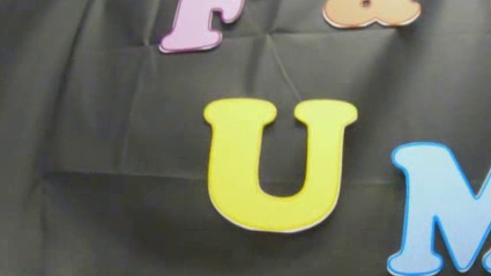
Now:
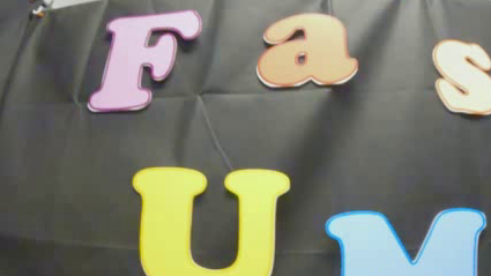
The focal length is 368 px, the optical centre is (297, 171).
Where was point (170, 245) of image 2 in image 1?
[238, 173]
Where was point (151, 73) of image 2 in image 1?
[221, 16]
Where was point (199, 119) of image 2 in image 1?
[268, 56]
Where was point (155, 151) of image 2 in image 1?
[226, 85]
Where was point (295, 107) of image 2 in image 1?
[361, 46]
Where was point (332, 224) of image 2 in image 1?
[398, 154]
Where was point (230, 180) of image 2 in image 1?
[299, 110]
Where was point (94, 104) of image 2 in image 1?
[165, 46]
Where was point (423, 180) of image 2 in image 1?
[486, 118]
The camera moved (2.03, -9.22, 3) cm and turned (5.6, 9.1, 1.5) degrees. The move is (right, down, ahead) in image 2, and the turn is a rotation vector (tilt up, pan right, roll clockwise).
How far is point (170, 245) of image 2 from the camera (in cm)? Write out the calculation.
Match in image 1: (238, 173)
Lens distortion: too large to triangulate
Depth by eye: about 78.2 cm
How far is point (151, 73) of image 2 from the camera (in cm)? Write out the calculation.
Match in image 1: (221, 16)
Lens distortion: too large to triangulate
Depth by eye: about 92.7 cm
